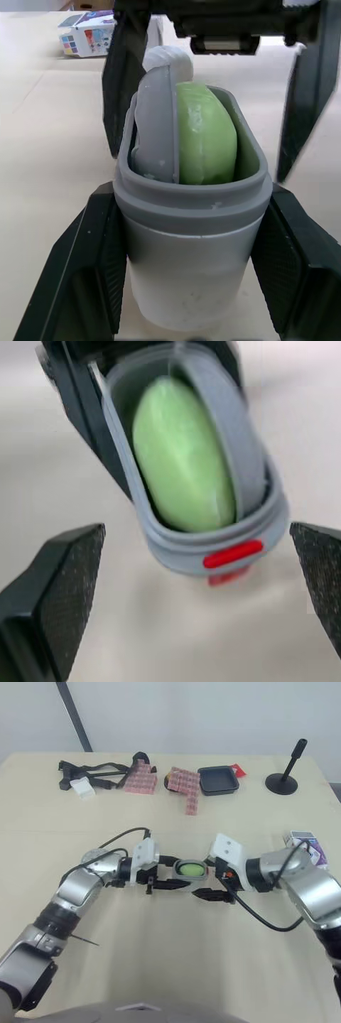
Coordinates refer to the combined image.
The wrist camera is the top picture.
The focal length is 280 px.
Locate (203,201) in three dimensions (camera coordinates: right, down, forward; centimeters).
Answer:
(0.7, 0.7, 6.2)

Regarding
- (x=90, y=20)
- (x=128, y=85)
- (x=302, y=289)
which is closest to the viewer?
(x=302, y=289)

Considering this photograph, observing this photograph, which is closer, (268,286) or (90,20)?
(268,286)

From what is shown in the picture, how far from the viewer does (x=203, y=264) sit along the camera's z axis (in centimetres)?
7.2

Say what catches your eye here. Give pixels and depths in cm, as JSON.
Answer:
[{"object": "green soap bar", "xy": [205, 141], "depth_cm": 7.2}]

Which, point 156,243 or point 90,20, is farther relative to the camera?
point 90,20

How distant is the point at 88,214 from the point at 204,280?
37mm

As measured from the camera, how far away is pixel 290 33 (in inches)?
4.78

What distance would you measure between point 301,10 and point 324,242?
0.096 metres

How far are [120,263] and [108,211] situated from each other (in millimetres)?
15

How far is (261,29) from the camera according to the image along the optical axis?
0.126 metres

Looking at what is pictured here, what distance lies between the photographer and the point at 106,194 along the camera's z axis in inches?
2.98

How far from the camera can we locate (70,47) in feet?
1.083

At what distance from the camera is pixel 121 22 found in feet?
0.431

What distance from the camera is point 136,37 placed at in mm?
136

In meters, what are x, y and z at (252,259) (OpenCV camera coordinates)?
(0.026, 0.028, 0.089)

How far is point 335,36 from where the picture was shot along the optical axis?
0.108 m

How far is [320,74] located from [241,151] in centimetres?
5.5
